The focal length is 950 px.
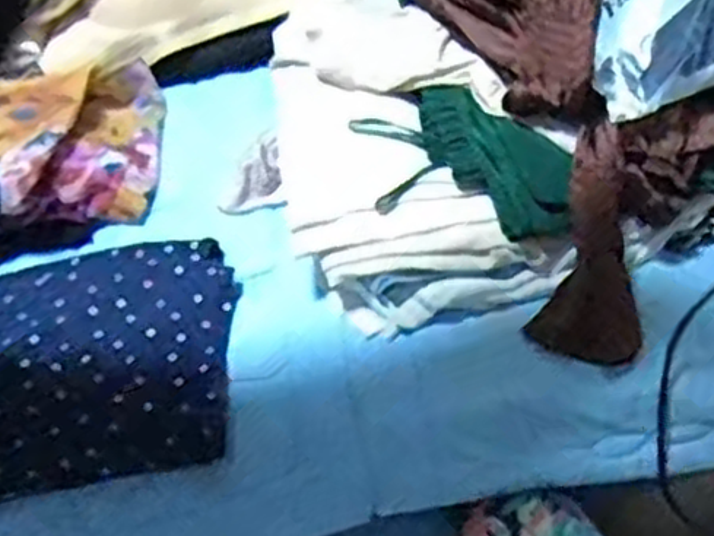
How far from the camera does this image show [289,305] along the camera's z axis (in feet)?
2.283

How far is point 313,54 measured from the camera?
73.8 cm

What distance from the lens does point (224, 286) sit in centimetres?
69.7

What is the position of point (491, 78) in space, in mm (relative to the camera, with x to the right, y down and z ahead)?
(96, -137, 679)

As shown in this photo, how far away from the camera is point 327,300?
0.689 m

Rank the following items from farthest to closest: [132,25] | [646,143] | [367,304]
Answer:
1. [132,25]
2. [367,304]
3. [646,143]

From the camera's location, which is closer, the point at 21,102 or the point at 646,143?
the point at 646,143

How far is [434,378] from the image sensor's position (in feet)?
2.104

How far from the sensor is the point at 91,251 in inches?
29.67

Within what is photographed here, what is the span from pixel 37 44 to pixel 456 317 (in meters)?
0.447

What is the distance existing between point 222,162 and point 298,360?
0.650ft

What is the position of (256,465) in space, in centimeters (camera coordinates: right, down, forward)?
(-6.2, 12.8, 64.5)

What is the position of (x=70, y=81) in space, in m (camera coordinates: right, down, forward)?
(-0.218, -0.147, 0.806)

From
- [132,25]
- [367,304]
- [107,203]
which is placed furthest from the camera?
[132,25]

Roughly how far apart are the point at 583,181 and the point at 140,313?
0.310 m

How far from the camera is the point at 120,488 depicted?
0.649 metres

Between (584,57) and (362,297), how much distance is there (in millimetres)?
222

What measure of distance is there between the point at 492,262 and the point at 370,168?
4.72 inches

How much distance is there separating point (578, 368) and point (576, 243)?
3.29 inches

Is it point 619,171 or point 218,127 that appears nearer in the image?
point 619,171

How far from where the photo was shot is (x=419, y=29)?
2.368 ft

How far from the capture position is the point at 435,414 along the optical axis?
63.7 centimetres

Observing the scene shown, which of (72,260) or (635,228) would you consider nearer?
(635,228)
